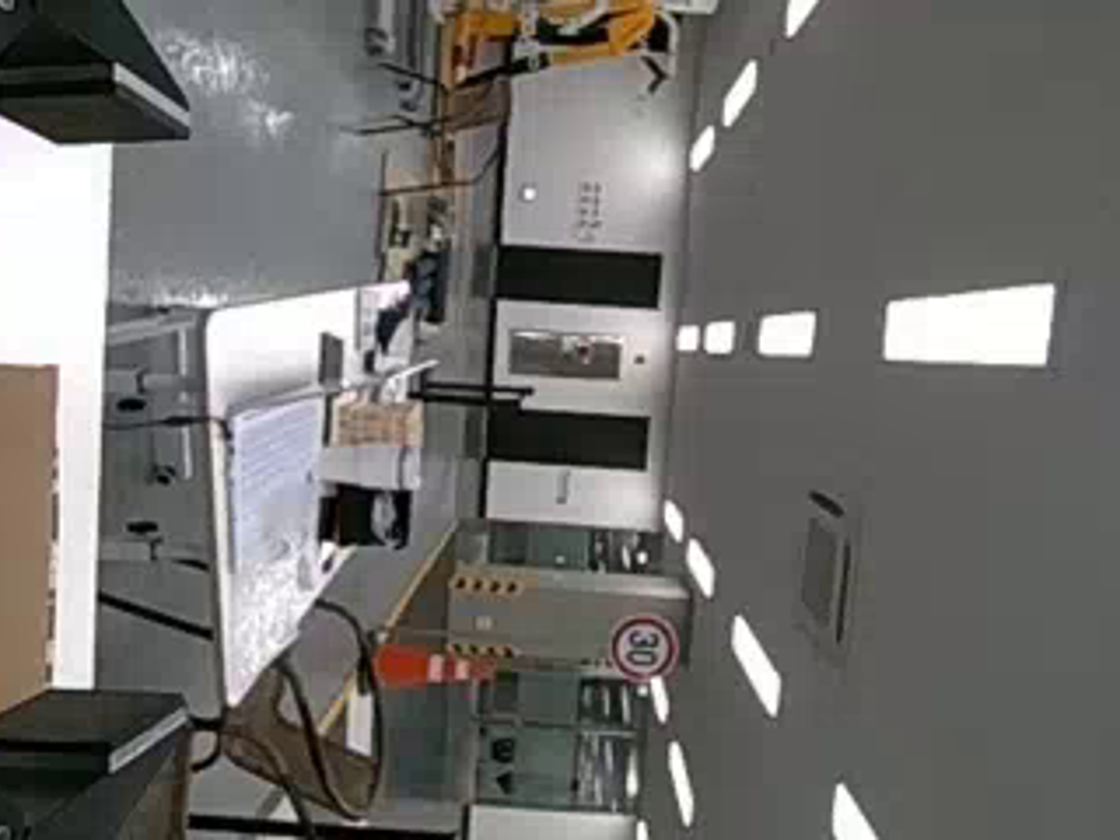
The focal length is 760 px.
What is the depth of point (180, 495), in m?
2.328
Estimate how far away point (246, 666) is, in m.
1.172
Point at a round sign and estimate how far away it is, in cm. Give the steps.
Position in the image: (649, 645)
Edges: (614, 649), (677, 649)
Size in the image = 677 − 614 = 63 px
Real size ≈ 42.0 cm
Depth = focal length × real size ÷ size in the image = 760 × 42.0 ÷ 63 = 506.7 cm
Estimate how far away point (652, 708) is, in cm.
1000.5
